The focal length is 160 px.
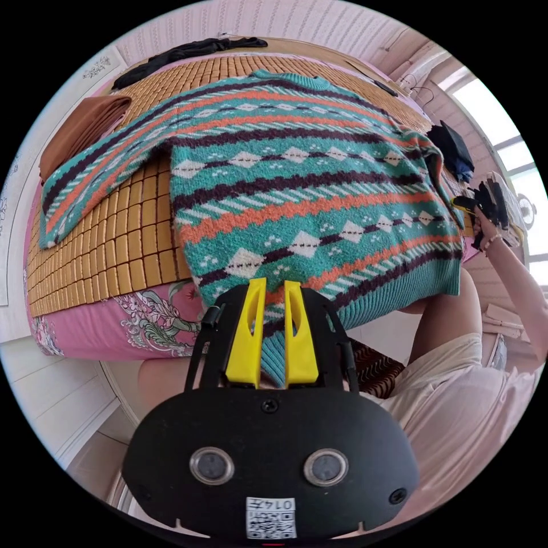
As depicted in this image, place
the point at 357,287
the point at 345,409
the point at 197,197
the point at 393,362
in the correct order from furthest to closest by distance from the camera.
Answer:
the point at 393,362 → the point at 357,287 → the point at 197,197 → the point at 345,409

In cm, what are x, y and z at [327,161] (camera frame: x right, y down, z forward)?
(7.0, -15.6, 17.4)

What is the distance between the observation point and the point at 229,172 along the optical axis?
5.97 inches

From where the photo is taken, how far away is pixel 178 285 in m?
0.165

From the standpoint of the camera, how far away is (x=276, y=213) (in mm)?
158

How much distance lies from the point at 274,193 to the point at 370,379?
450 mm

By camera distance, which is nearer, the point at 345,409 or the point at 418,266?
the point at 345,409

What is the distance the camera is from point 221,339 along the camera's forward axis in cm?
7.4

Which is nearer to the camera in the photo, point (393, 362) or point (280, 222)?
point (280, 222)

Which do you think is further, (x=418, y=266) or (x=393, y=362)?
(x=393, y=362)

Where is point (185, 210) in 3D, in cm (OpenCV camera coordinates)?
(-9.3, -7.0, 14.1)

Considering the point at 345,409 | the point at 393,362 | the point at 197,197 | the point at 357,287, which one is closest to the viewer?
the point at 345,409

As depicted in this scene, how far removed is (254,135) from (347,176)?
13.5 cm

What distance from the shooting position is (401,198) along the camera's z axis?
198 mm

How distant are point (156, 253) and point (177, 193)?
75 millimetres

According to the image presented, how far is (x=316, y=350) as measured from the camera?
2.80 inches

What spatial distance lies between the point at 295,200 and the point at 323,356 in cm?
15.6

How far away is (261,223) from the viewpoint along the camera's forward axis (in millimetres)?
155

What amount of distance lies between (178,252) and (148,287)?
0.059 meters

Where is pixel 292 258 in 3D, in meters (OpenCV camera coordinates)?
(0.018, -0.020, 0.160)

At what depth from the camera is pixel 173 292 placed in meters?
0.164

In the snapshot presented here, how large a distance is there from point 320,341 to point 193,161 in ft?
0.706

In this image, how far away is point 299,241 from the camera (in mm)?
163
